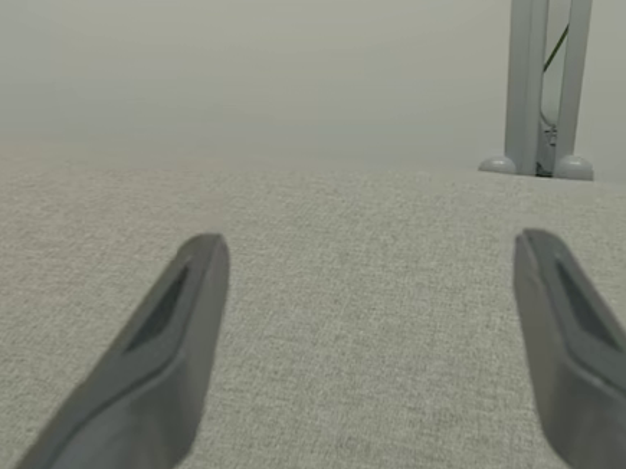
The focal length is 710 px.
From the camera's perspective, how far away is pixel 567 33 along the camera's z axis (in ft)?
2.083

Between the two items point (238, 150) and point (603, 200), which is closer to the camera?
point (603, 200)

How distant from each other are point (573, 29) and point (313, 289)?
1.474 ft

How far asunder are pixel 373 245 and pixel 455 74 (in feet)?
1.236

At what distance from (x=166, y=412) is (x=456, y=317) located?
0.222 meters

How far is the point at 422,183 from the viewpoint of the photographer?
16.31 inches

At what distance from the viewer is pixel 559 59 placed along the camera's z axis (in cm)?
65.2

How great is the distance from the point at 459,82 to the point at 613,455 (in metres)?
0.636

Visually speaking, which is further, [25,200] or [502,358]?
[25,200]

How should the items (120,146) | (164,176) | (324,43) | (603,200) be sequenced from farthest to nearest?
(324,43)
(120,146)
(164,176)
(603,200)

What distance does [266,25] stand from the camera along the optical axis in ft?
2.277

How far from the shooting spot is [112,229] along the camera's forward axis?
1.240 feet

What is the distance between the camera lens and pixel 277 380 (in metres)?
0.267

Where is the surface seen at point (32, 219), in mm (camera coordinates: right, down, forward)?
(-150, -9, 394)

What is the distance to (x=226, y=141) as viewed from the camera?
2.540ft

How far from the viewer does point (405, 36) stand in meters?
0.664

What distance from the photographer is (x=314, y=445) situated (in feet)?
0.783

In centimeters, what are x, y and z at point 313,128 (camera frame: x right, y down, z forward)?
(0.1, -11.2, 74.0)

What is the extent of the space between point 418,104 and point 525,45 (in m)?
0.118

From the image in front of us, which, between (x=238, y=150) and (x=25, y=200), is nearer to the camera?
(x=25, y=200)

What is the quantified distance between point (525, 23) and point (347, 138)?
0.212m

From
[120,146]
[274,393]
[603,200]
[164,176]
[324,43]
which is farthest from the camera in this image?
[324,43]

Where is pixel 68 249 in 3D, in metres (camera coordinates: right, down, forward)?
(-0.120, 0.007, 0.361)
